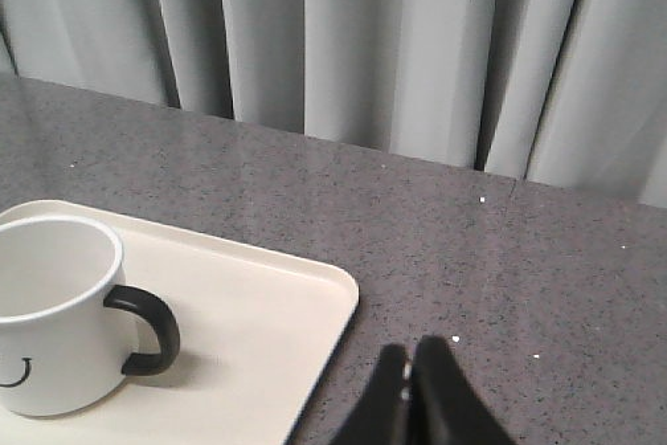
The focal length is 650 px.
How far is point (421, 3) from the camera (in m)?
0.60
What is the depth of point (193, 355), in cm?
43.4
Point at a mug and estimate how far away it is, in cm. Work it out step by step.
Pixel: (64, 341)
Edge pixels: (84, 217), (84, 405)
Apparent size = 405 - 217 = 188 px
Physical size ~ 11.2 cm
Depth = focal length * physical size / apparent size = 650 * 11.2 / 188 = 38.7 cm
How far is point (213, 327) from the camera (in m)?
0.46
